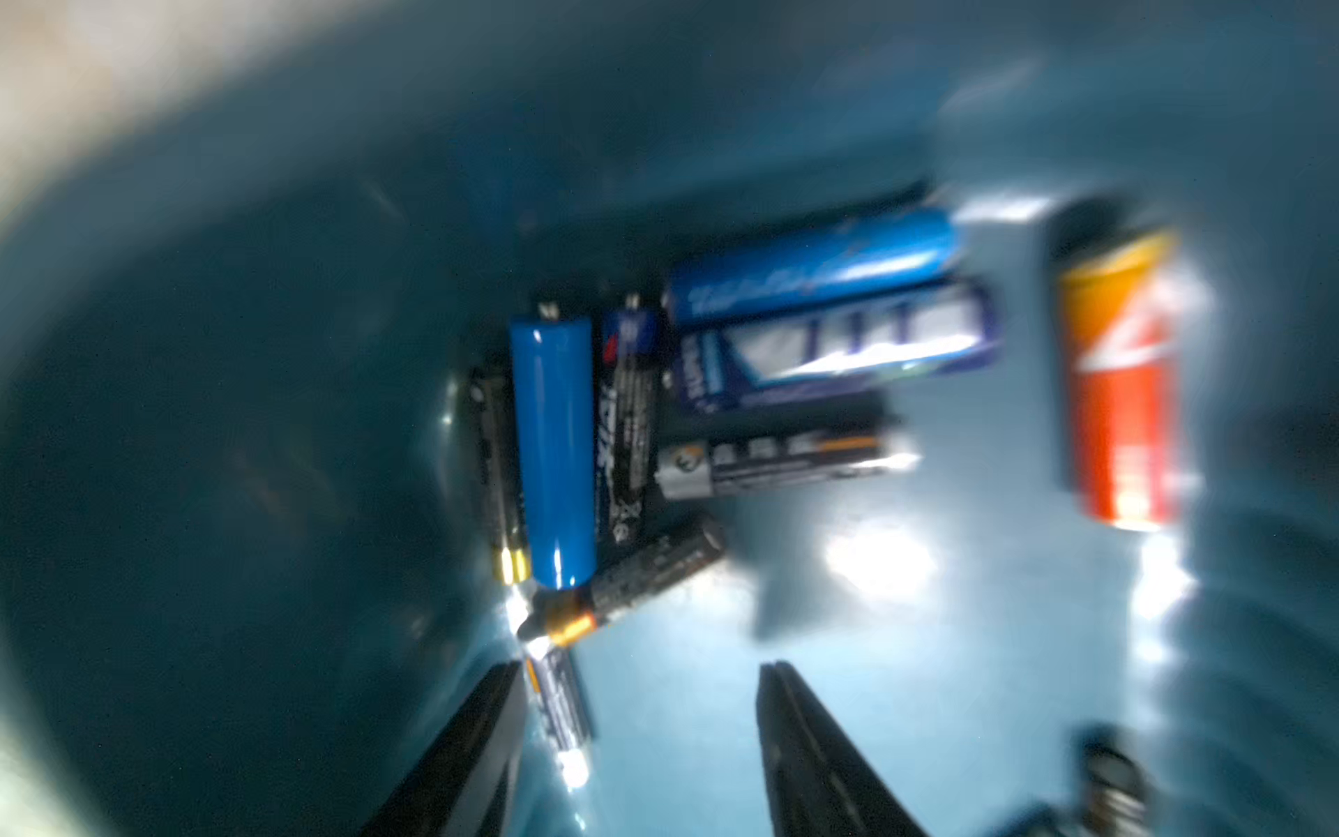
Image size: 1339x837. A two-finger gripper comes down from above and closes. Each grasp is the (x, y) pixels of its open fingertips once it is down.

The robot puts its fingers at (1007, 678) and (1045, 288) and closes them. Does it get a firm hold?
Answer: No

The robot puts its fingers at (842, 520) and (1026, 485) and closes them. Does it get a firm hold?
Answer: No

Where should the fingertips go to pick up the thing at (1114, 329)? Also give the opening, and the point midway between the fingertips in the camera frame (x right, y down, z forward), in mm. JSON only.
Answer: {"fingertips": [[1113, 585], [1137, 117]], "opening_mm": 72, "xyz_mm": [75, -6, 74]}

